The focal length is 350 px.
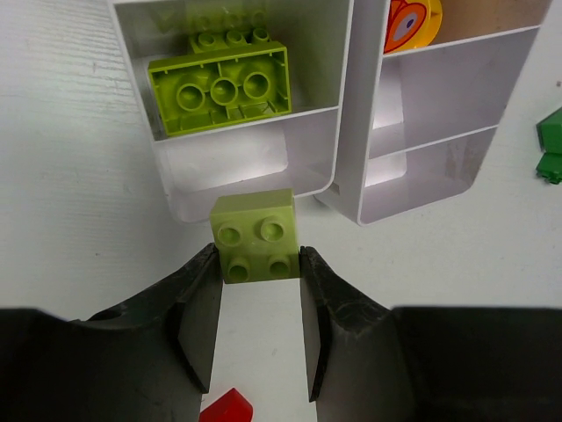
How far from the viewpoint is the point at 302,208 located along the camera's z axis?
0.935 ft

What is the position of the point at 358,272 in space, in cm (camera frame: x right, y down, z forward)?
(7.8, 5.3, 31.9)

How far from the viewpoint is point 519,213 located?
1.189ft

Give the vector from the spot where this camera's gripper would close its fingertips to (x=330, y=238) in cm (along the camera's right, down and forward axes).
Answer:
(5.4, 0.4, 15.1)

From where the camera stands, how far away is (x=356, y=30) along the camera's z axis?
0.155m

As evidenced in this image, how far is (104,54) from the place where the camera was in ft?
0.707

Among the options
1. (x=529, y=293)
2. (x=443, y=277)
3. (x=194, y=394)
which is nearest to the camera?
(x=194, y=394)

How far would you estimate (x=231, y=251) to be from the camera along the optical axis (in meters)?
0.136

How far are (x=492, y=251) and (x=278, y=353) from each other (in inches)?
9.85

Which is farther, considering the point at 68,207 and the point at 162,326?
the point at 68,207

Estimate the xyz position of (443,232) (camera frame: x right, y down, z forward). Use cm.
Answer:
(16.6, 1.8, 33.8)

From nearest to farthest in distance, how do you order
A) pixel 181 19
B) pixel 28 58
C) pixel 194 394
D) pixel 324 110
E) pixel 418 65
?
pixel 194 394, pixel 181 19, pixel 324 110, pixel 28 58, pixel 418 65

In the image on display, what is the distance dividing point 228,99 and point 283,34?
0.069m

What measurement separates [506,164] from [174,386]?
376mm

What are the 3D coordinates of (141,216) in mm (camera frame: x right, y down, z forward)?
(-96, 2, 248)

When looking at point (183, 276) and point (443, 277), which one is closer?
point (183, 276)

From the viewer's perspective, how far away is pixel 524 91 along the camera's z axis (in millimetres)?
324

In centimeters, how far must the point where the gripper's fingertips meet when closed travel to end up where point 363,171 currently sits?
8.0

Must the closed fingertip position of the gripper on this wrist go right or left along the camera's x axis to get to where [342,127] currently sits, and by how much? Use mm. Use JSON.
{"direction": "right", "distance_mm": 44}

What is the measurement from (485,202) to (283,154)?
0.223 meters

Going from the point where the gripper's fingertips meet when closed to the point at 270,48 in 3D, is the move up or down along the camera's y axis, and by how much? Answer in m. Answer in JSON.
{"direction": "up", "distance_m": 0.092}

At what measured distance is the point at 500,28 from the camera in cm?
18.8

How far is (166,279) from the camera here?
0.336ft

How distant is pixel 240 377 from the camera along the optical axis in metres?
0.310

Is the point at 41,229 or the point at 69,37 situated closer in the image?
the point at 69,37

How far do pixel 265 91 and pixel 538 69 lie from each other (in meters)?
0.306

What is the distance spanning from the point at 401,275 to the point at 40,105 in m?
0.323
